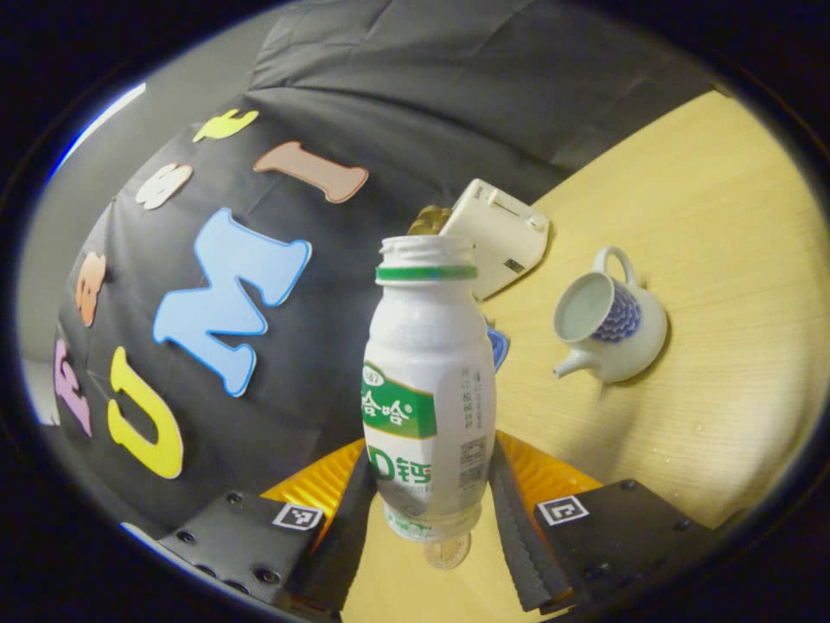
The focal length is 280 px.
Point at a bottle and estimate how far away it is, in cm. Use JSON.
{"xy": [427, 375], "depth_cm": 8.5}
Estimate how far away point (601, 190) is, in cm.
34.9
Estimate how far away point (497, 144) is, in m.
0.507
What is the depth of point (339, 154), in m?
0.547
